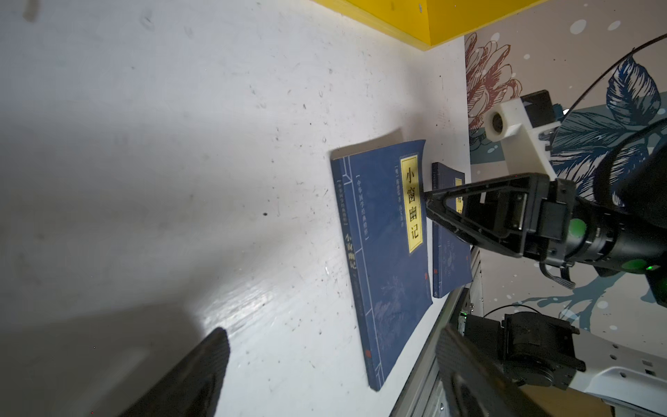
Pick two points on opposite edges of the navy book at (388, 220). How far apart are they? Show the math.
True size ≈ 18.8 cm
Edge pixels: (377, 149), (407, 341)
Size in pixels = √((407 - 377)² + (341 - 149)²) = 194 px
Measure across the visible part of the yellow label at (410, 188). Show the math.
True size ≈ 9.4 cm
Edge pixels: (408, 156), (416, 247)
Size in pixels = √((416 - 408)² + (247 - 156)²) = 91 px
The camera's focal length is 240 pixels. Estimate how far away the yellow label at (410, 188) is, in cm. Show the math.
Distance = focal length × true size / size in pixels = 240 × 9.4 / 91 = 24.8 cm
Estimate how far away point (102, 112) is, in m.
0.08
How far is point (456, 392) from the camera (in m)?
0.08
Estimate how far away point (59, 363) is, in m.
0.07
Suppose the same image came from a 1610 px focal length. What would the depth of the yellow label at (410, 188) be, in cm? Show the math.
Distance = focal length × true size / size in pixels = 1610 × 9.4 / 91 = 166.3 cm
